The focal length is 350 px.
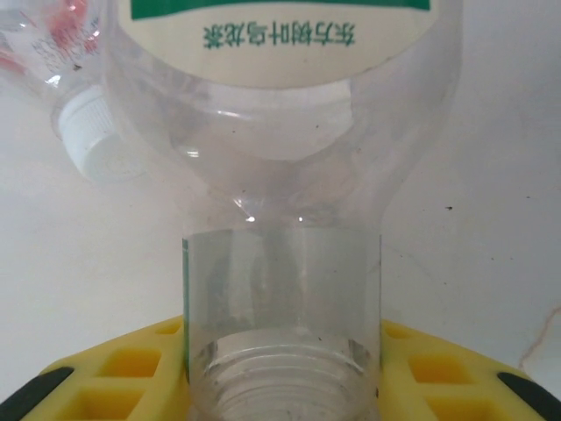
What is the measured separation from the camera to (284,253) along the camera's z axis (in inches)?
2.57

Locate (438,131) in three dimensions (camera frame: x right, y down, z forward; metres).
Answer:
(0.060, -0.030, 0.129)

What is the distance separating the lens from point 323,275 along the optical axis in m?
0.07

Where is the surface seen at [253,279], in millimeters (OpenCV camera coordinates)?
(-5, 13, 65)

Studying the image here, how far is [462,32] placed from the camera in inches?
5.31

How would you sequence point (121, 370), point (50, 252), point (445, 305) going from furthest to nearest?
1. point (50, 252)
2. point (445, 305)
3. point (121, 370)

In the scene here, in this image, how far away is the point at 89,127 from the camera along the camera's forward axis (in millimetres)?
102

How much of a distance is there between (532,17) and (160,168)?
0.16 metres

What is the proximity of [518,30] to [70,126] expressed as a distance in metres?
0.16

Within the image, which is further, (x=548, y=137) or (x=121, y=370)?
(x=548, y=137)

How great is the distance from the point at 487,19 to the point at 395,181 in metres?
0.08

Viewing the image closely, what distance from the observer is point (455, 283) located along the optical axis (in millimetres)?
118

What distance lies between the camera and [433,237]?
122 mm

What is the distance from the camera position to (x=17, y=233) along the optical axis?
15.0 centimetres

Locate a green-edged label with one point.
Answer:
[280,61]

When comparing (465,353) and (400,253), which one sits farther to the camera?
(400,253)

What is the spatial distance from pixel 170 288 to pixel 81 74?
0.08 meters

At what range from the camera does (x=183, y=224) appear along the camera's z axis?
0.454 ft

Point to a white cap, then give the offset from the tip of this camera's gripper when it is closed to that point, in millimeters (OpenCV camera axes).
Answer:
[88,140], offset (-59, -55, 9)
